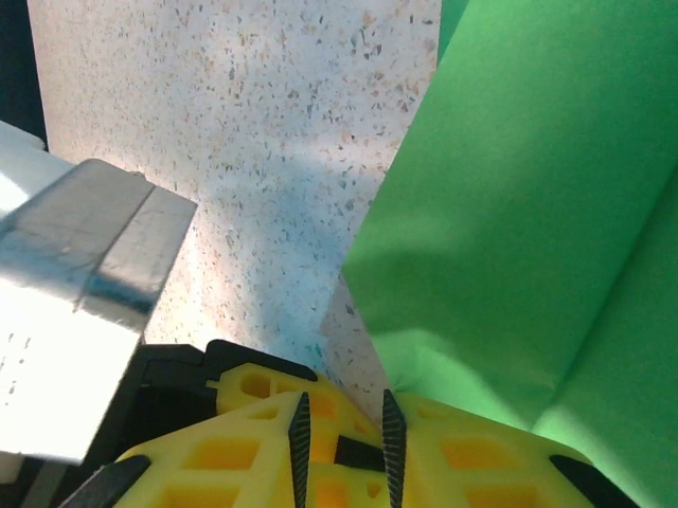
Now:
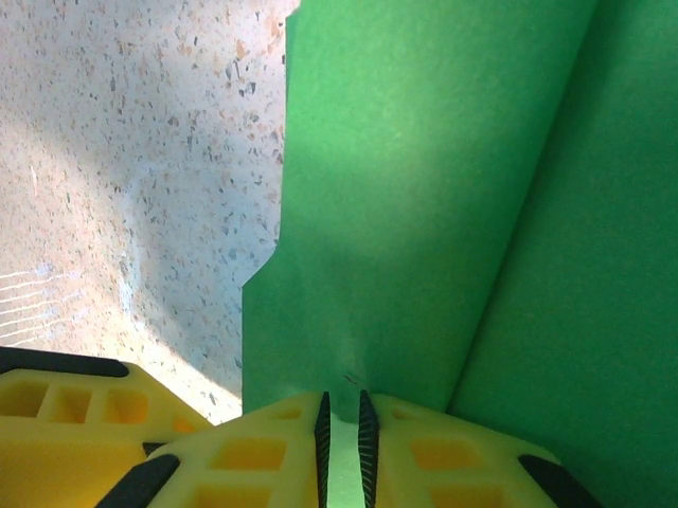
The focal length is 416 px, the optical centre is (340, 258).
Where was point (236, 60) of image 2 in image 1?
[362, 29]
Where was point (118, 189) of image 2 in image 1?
[229, 168]
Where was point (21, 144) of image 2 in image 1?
[130, 146]
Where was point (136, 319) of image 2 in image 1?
[239, 287]
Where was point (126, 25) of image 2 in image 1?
[250, 19]
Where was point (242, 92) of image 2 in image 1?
[367, 56]
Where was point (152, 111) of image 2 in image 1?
[271, 90]
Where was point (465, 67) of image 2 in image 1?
out of view
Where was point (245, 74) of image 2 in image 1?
[371, 39]
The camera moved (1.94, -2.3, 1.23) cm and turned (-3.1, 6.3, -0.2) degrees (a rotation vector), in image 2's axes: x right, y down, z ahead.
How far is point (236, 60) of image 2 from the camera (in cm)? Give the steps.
Same point in image 1: (362, 29)
Lens distortion: small
Corrected for the turn = (362, 29) rotated by (3.1, -6.3, 0.2) degrees = (317, -1)
Shift in x = 317 - 236 = 81 px
Pixels from centre = 317 - 340 = -23 px
Depth = (focal length * move right - pixels from centre * move ahead) / shift = (416 * 1.94 - (-23) * 1.23) / 81 = (807.04 - (-28.29)) / 81 = 835.33 / 81 = 10.3 cm
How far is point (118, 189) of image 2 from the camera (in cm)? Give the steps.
Same point in image 1: (229, 168)
Lens distortion: small
Corrected for the turn = (229, 168) rotated by (3.1, -6.3, 0.2) degrees = (177, 140)
Shift in x = 177 - 118 = 59 px
Pixels from centre = 177 - 340 = -163 px
Depth = (focal length * move right - pixels from centre * move ahead) / shift = (416 * 1.94 - (-163) * 1.23) / 59 = (807.04 - (-200.49)) / 59 = 1007.53 / 59 = 17.1 cm
